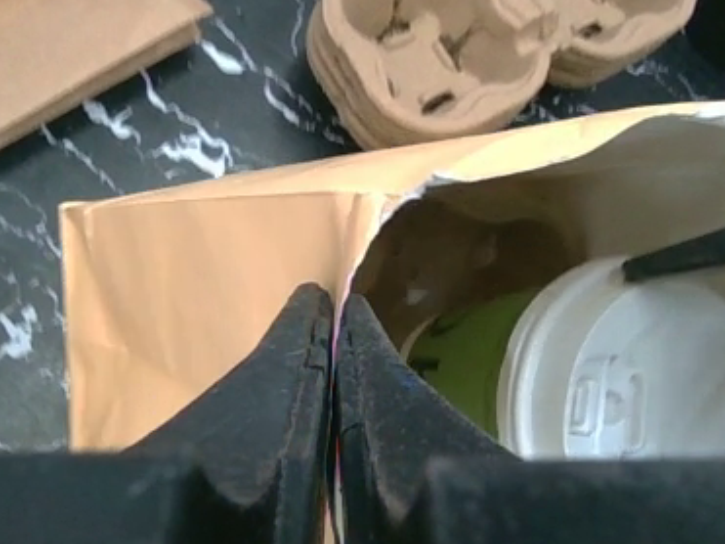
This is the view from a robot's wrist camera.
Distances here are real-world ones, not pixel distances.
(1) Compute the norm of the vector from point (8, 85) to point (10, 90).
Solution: My estimate is 0.003 meters.
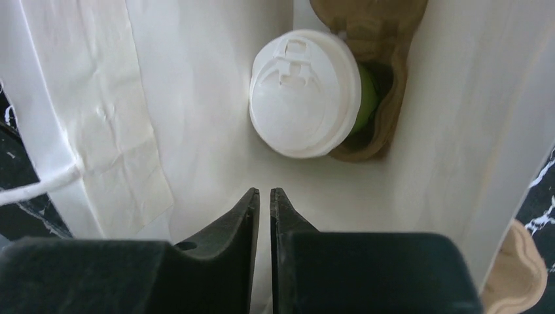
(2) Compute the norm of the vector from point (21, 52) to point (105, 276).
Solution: My estimate is 0.122 meters.
